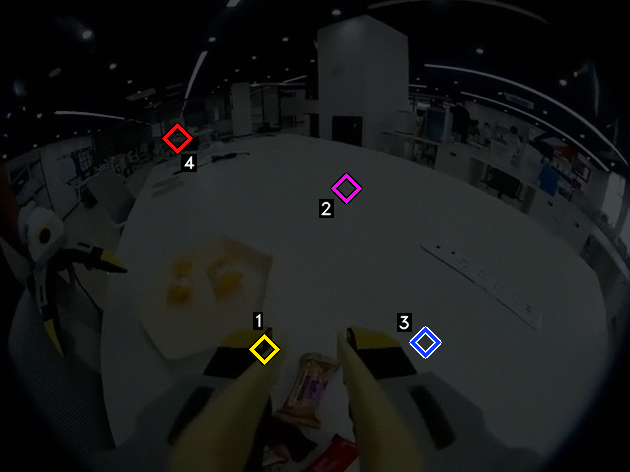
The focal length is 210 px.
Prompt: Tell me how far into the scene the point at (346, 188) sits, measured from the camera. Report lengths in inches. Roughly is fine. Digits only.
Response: 23

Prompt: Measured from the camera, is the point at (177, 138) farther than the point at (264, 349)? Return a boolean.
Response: True

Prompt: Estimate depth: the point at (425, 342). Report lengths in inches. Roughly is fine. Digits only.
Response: 8

